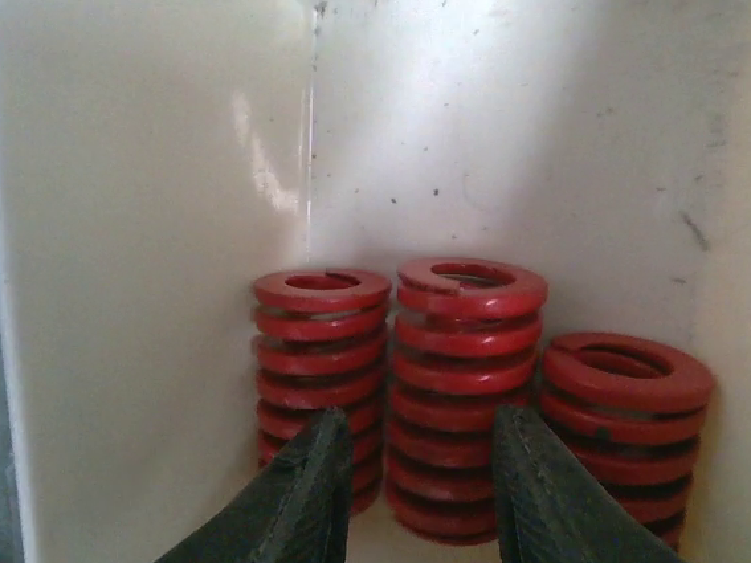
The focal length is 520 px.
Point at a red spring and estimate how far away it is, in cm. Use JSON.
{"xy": [468, 325], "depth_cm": 10.7}
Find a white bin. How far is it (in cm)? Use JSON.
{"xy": [609, 123], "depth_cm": 10.8}
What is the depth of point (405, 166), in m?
0.124
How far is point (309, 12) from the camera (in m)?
0.126
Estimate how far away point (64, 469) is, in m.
0.086
